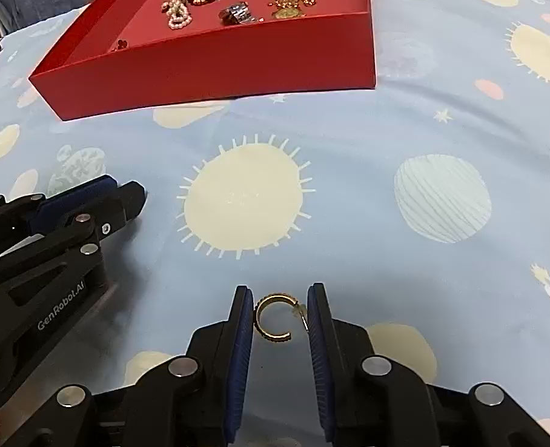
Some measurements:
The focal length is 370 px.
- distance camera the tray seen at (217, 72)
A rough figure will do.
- 20 cm
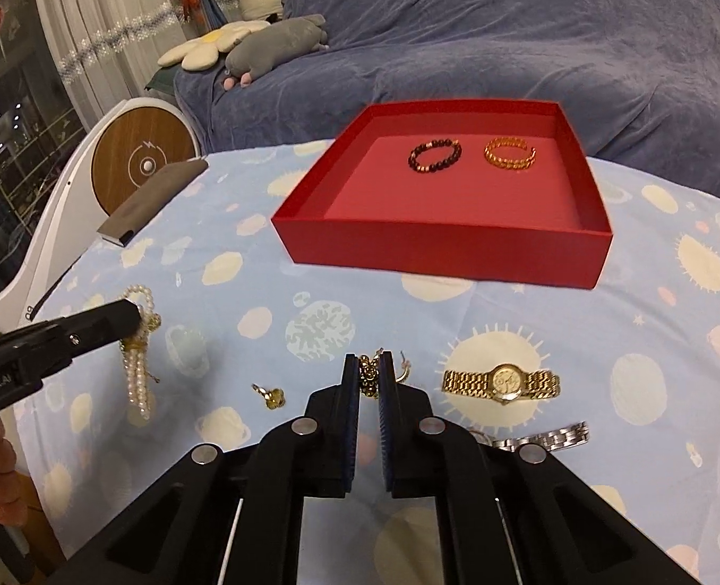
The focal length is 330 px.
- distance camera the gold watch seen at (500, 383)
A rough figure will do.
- 17 cm
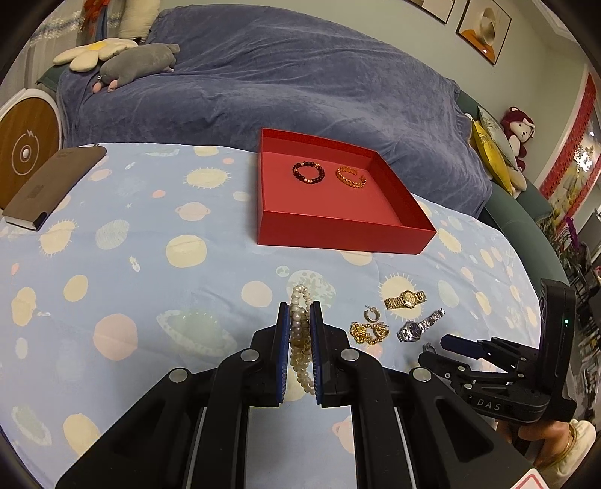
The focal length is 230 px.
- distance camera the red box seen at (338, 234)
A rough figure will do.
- 26 cm
